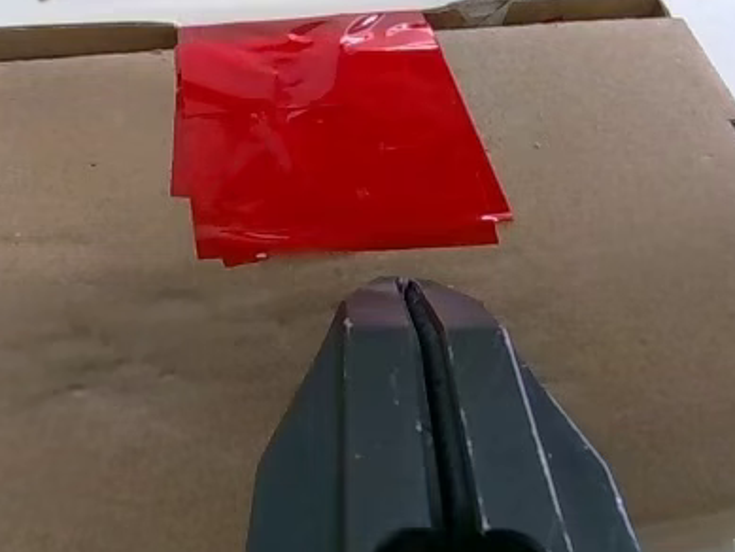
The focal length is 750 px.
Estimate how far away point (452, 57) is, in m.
0.136
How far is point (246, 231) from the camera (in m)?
0.110
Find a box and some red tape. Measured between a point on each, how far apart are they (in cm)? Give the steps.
Box: pixel (55, 392), depth ≈ 9.6 cm
Red tape: pixel (327, 137), depth ≈ 12.2 cm
Gap across the image ≈ 5.0 cm
Depth gap = 12.2 - 9.6 = 2.6 cm
Straight-line distance = sqrt(gap across the image^2 + depth gap^2) = sqrt(5.0^2 + 2.6^2) = 5.6 cm
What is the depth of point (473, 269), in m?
0.110
